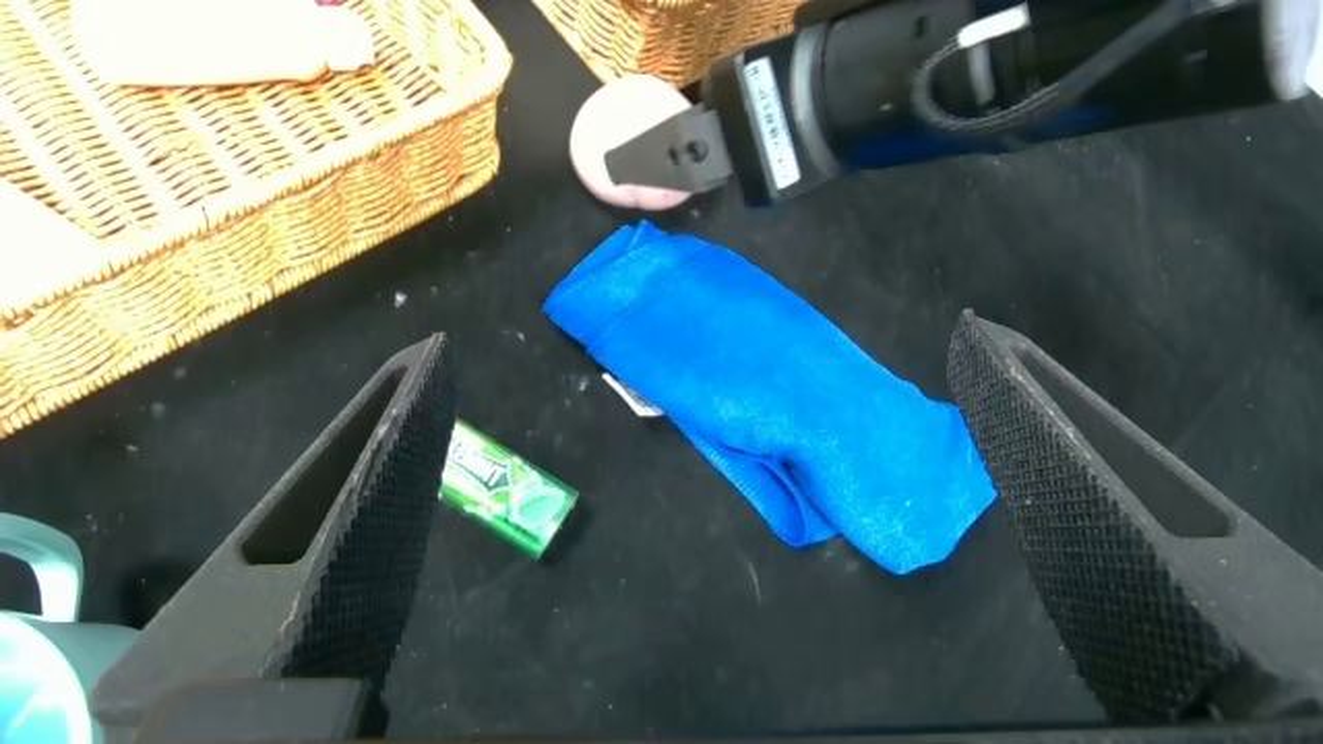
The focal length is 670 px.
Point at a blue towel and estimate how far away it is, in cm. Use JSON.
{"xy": [848, 455], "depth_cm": 26.4}
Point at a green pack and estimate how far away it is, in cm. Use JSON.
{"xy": [499, 488], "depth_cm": 26.3}
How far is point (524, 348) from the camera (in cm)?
30.9
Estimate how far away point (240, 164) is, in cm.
30.5
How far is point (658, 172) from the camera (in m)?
0.248
